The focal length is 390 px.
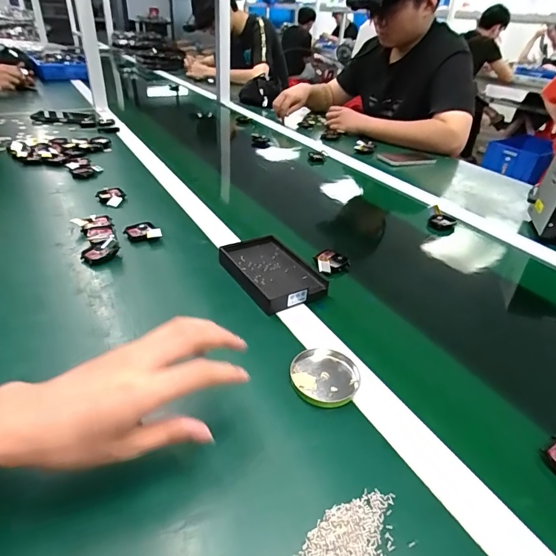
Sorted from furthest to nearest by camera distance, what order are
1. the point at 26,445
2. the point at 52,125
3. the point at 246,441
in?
1. the point at 52,125
2. the point at 246,441
3. the point at 26,445

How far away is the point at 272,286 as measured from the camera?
484mm

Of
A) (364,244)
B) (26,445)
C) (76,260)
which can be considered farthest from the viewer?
(364,244)

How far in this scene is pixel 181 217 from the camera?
0.64m

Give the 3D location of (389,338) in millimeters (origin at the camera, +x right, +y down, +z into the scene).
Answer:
(144, 78, 510)

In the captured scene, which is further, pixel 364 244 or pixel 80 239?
pixel 364 244

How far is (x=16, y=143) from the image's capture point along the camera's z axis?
851 mm

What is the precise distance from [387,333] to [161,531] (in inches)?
13.45

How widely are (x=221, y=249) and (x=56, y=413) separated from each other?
31.9 cm

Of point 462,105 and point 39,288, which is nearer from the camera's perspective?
point 39,288

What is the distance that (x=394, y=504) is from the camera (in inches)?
11.54

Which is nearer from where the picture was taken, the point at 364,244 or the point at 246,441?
the point at 246,441

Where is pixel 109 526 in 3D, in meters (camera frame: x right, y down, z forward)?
(-0.117, 0.173, 0.273)

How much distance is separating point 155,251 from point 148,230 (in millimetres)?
39

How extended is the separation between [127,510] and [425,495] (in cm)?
22.2

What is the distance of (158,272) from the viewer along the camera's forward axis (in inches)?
21.12

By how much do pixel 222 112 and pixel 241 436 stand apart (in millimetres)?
1269

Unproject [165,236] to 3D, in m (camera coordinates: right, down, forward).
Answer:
(-0.170, -0.063, 0.587)

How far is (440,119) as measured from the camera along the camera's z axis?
106.8 cm

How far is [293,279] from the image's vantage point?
49.8 cm

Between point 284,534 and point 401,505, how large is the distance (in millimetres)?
90

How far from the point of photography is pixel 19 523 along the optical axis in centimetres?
27.0

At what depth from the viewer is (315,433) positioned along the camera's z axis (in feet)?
1.12
